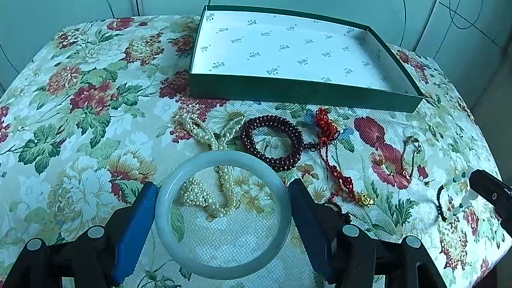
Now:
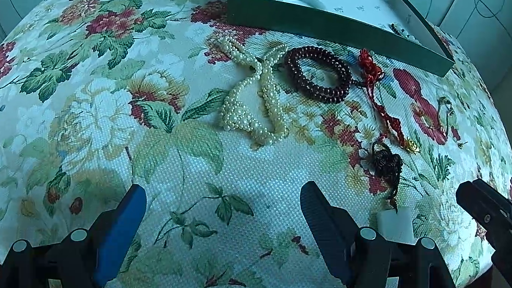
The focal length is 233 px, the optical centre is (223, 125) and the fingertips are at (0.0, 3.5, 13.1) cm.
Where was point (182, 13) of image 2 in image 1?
[152, 87]
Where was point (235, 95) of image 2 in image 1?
[194, 173]
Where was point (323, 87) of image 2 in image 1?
[274, 157]
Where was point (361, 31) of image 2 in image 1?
[318, 90]
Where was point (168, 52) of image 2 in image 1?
[139, 131]
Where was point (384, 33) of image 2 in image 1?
[343, 88]
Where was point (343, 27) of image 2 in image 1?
[299, 89]
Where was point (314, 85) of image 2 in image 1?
[265, 157]
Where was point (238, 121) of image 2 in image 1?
[195, 199]
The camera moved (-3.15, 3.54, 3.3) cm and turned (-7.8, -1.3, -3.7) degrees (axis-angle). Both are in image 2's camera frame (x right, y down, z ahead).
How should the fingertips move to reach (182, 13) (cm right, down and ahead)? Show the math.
In image 1: (152, 87)
Lens distortion: too large to triangulate
Estimated depth ≈ 23.7 cm
Right of the camera ≈ -4.6 cm
Down from the camera ≈ -12.6 cm
From the fingertips = (right, down, depth) − fingertips = (-4.6, -12.6, 23.7) − (0.0, 3.5, 13.1) = (-4.6, -16.1, 10.6) cm
Would closing now pinch that exact spot? no
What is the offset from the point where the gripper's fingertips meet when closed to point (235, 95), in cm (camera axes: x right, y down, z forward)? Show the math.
In image 1: (194, 173)
Lens distortion: small
With the camera's turn undone = (194, 173) rotated by (7.8, 1.3, 3.7) degrees = (198, 139)
Shift in y = 139 − 95 = 44 px
Pixels from centre = 139 − 125 = 14 px
Depth = (focal length × move down − pixels from centre × move ahead) ÷ shift = (233 × 3.54 − 14 × 3.3) ÷ 44 = (824.82 − 46.2) ÷ 44 = 778.62 ÷ 44 = 17.7 cm
Right of the camera = (x − centre x) × depth ÷ focal length = (235 − 223) × 17.7 ÷ 233 = 0.9 cm
Down from the camera = (y − centre y) × depth ÷ focal length = (95 − 125) × 17.7 ÷ 233 = -2.3 cm
From the fingertips = (right, down, depth) − fingertips = (0.9, -2.3, 17.7) − (0.0, 3.5, 13.1) = (0.9, -5.8, 4.6) cm
Would closing now pinch that exact spot? no
